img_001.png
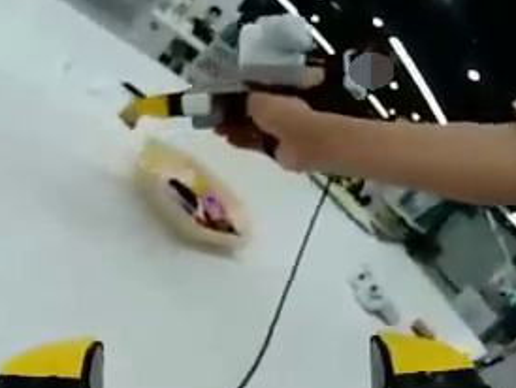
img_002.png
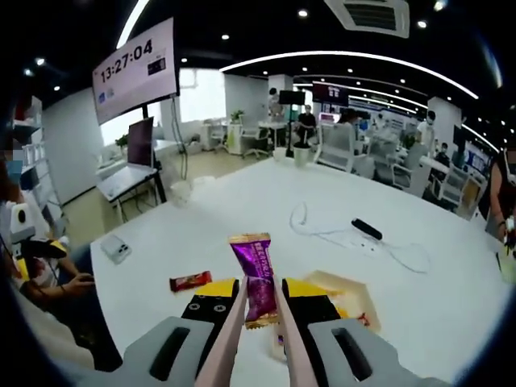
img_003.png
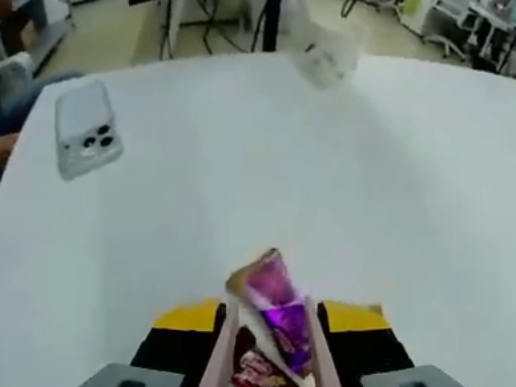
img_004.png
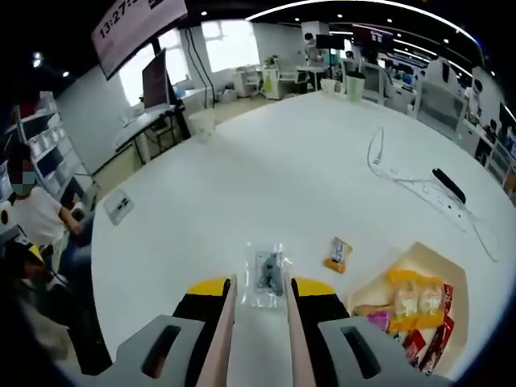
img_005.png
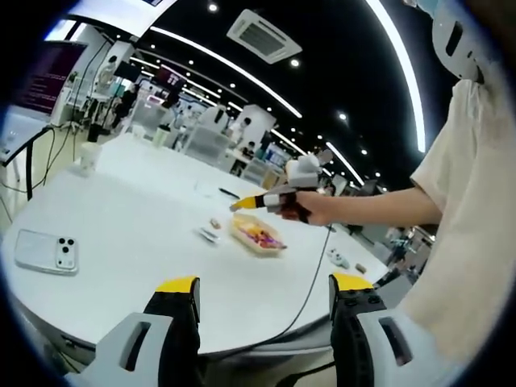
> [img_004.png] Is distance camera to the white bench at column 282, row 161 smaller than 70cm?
Yes
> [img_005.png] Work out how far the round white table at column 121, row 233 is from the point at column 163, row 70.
284.2cm
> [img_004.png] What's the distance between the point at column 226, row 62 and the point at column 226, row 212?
514.4cm
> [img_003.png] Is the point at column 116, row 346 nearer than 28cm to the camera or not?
Yes
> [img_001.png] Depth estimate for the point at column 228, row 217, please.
60.2cm
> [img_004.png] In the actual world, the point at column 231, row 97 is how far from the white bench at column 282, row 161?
448.0cm
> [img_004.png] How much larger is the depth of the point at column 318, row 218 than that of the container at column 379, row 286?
9.6cm
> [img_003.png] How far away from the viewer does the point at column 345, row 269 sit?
20.0cm
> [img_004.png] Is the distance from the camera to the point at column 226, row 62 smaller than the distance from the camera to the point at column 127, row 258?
No
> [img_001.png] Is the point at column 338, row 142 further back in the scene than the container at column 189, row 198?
No
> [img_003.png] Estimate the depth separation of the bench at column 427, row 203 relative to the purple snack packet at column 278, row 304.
7.5cm
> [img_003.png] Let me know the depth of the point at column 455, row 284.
19.1cm
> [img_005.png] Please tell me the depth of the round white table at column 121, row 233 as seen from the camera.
25.1cm
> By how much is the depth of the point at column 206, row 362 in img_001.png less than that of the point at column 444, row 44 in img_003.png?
226.8cm
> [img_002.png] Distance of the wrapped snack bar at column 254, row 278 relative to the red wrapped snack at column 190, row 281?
26.8cm
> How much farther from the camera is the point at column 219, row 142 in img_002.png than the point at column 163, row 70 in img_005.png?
271.1cm
